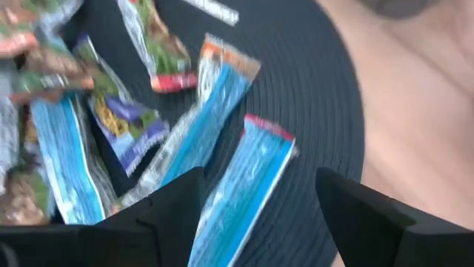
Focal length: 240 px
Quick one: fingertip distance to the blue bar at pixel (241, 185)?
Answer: 3.2 centimeters.
